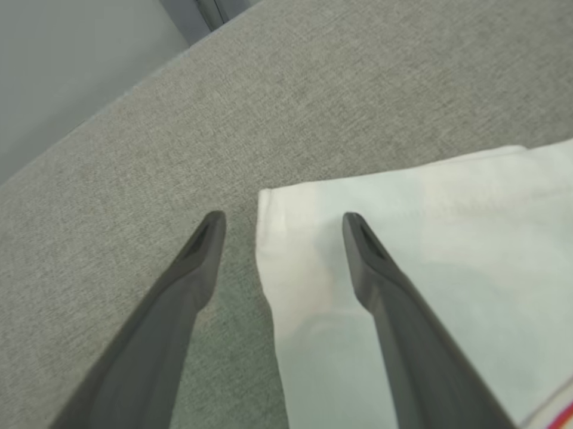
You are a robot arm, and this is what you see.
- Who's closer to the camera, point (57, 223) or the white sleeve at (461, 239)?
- the white sleeve at (461, 239)
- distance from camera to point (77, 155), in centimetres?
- roughly 14.3 centimetres
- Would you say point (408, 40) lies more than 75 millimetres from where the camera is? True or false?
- true
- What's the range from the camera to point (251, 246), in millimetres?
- roughly 119 millimetres
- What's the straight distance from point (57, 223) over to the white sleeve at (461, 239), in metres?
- roughly 0.176 metres
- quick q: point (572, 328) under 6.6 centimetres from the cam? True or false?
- false
